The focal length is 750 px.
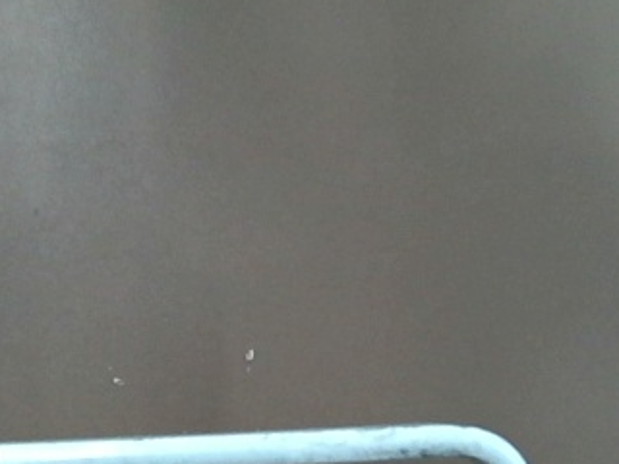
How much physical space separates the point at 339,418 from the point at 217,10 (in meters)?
0.182

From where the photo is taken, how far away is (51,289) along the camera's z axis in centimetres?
30.1

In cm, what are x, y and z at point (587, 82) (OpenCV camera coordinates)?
(12.3, -6.7, 34.7)

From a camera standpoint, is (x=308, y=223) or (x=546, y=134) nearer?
(x=308, y=223)

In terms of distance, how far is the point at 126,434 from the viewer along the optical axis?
0.982 ft

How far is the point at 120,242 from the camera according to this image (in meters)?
0.308

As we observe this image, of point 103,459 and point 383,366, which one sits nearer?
point 103,459

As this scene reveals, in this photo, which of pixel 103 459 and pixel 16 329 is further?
pixel 16 329

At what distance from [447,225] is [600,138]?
0.266ft

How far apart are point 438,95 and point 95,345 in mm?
182

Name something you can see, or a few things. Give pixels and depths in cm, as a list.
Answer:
- handle (147, 455): 16.8 cm

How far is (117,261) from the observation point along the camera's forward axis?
30.7cm

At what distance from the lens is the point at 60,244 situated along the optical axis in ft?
0.997

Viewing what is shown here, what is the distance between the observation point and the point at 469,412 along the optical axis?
1.056ft

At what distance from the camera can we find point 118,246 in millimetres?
307

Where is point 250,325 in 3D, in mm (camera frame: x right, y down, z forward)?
(-25, 39, 312)

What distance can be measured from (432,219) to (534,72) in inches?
3.24

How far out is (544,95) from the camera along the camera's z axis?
34.4cm
